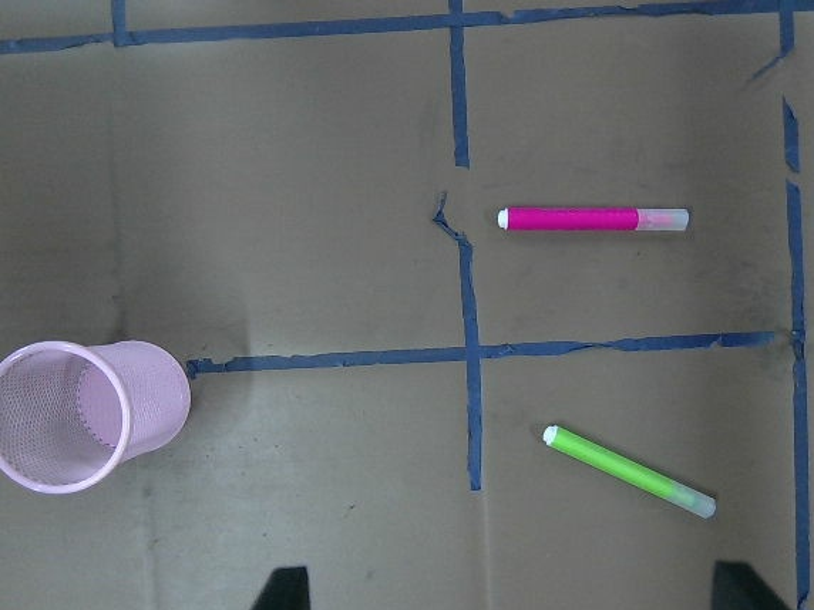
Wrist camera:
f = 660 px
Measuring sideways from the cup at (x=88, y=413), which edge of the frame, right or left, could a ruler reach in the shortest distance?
left
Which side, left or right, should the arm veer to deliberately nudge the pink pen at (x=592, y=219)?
right
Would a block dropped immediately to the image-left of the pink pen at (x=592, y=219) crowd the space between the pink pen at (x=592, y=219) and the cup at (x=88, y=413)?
yes
